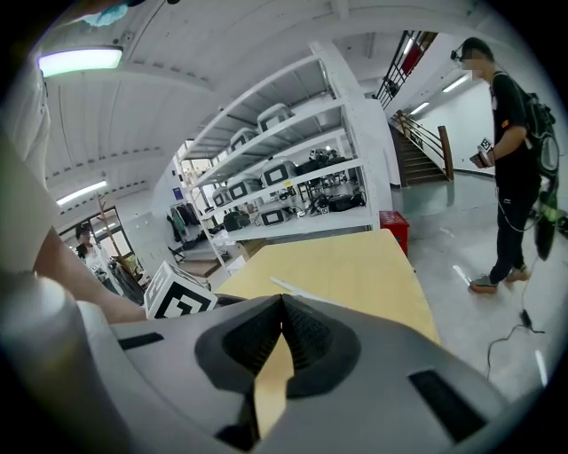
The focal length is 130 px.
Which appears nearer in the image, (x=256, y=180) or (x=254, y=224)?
(x=256, y=180)

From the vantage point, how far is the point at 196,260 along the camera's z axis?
2.931m

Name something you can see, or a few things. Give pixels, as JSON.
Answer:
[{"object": "handle", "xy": [284, 301]}]

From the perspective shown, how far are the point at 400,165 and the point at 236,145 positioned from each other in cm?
357.1

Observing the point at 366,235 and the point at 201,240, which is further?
the point at 201,240

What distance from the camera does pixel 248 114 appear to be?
1130 mm

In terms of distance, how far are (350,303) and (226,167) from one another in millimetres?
1573

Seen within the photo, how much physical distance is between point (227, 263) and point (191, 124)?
104.45 inches

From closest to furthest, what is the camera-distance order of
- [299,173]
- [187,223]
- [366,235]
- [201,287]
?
[201,287], [366,235], [299,173], [187,223]

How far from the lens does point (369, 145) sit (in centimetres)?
98.0

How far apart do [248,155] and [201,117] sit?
1521 mm

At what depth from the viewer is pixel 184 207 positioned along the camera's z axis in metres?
3.885

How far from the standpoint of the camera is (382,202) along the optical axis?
112.6 cm

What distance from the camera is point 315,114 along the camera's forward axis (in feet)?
2.458

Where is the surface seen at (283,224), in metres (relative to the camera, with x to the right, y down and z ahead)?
(0.002, -0.036, 1.387)

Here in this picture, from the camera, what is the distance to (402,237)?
32.10 inches

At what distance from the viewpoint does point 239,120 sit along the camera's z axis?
1.163 metres

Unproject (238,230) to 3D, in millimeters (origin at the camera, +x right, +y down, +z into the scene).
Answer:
(-634, 26, 1838)
